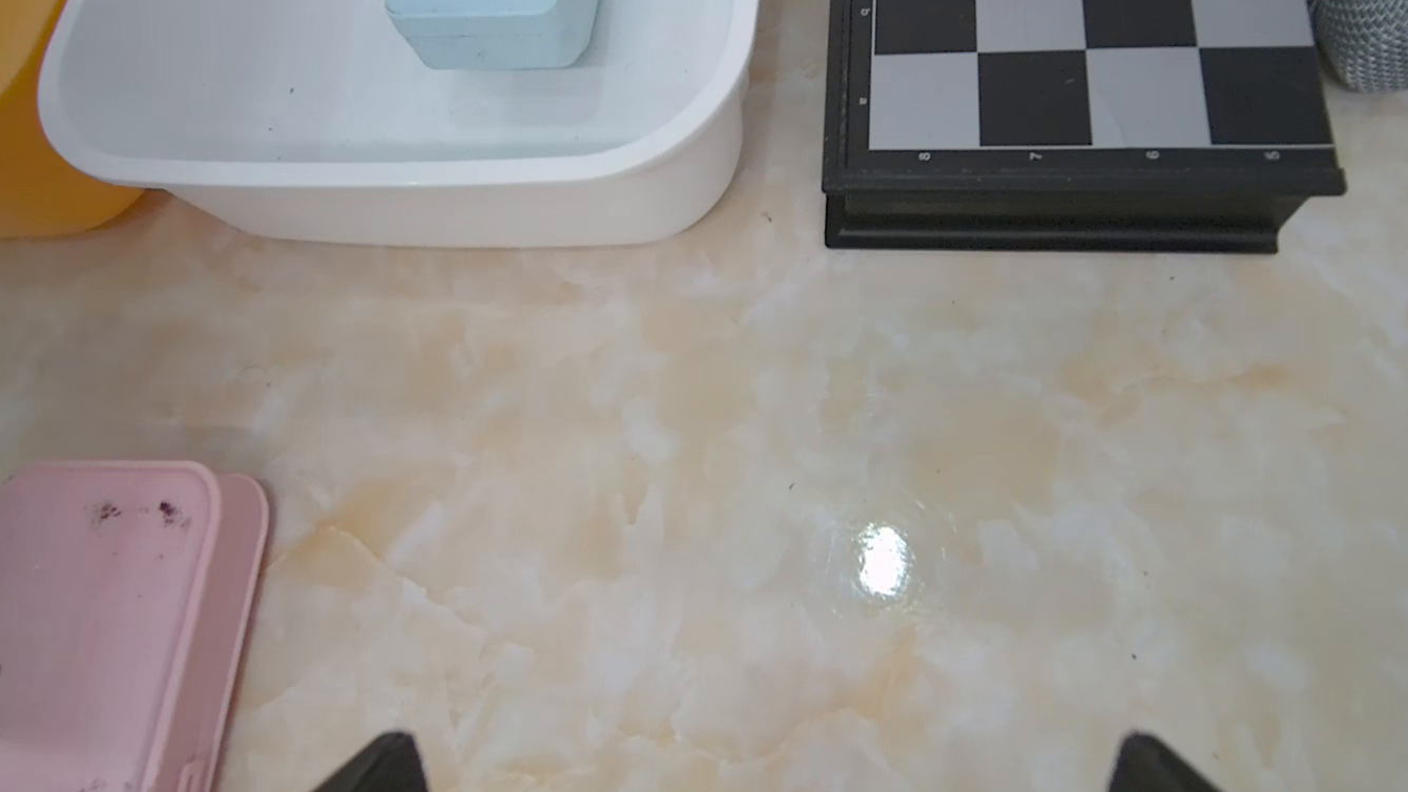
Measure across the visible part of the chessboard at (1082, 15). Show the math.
Actual size ≈ 15.8 cm
Edge pixels: (833, 15), (1307, 15)
Size in the image = 1307 − 833 = 474 px
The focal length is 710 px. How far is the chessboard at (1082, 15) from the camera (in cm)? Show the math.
Distance = focal length × actual size / size in the image = 710 × 15.8 / 474 = 23.7 cm
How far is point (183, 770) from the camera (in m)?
0.222
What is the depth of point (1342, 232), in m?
0.250
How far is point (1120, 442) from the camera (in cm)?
23.7
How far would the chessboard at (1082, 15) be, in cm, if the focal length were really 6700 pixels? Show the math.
Distance = focal length × actual size / size in the image = 6700 × 15.8 / 474 = 223.3 cm
